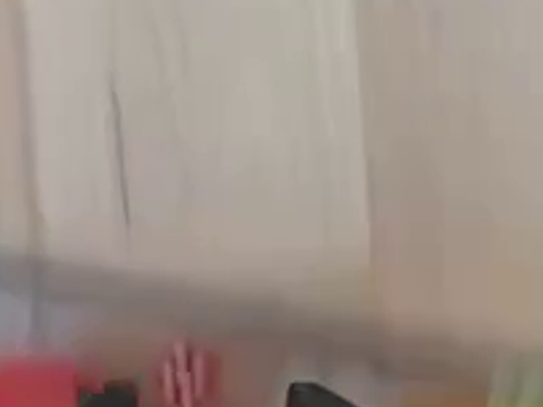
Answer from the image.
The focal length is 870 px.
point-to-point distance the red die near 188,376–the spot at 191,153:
62 mm
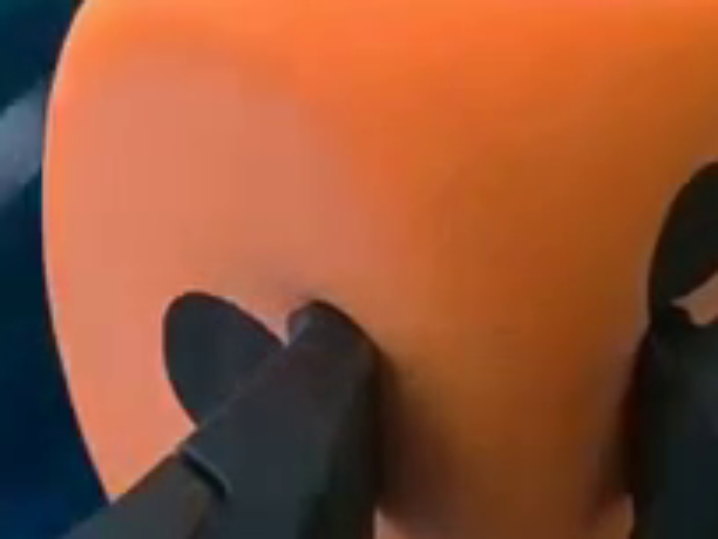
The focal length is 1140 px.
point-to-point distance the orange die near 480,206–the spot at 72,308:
67 mm
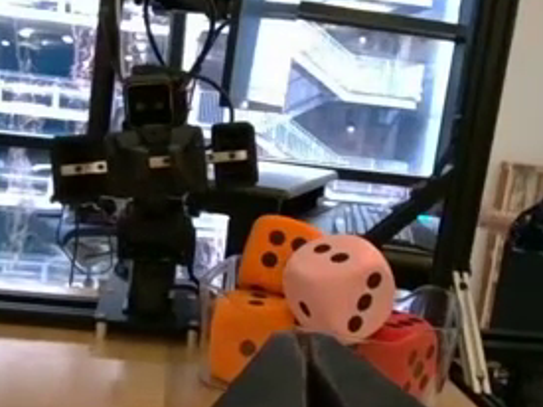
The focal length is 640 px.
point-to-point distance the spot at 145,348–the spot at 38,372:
99 mm
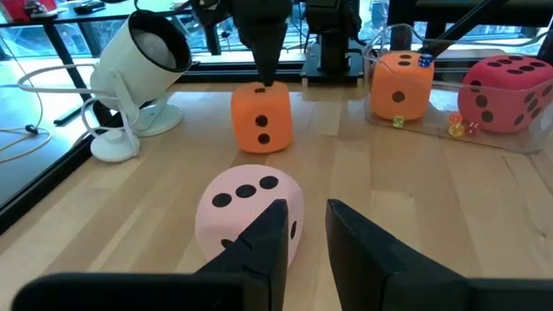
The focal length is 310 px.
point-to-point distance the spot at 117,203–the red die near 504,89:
525 mm
